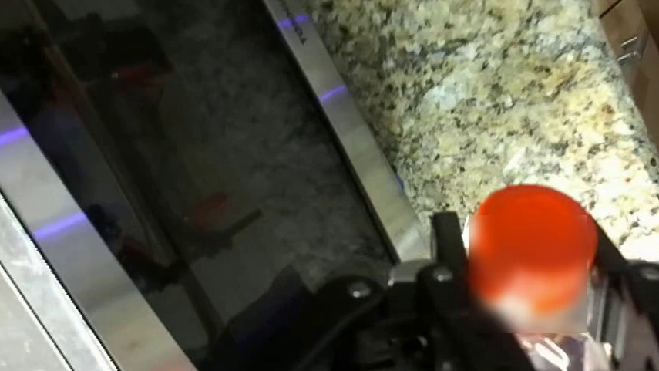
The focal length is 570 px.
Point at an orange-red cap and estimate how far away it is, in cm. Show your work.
Location: (532, 228)
Endpoints: (469, 233), (592, 263)
Span in pixels = √((592 - 469)² + (263 - 233)²) = 127 px
Physical span ≈ 3.2 cm
Distance from the camera = focal length × physical span / span in pixels = 570 × 3.2 / 127 = 14.4 cm
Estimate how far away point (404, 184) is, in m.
0.490
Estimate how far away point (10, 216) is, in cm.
22.2
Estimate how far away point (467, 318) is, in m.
0.103
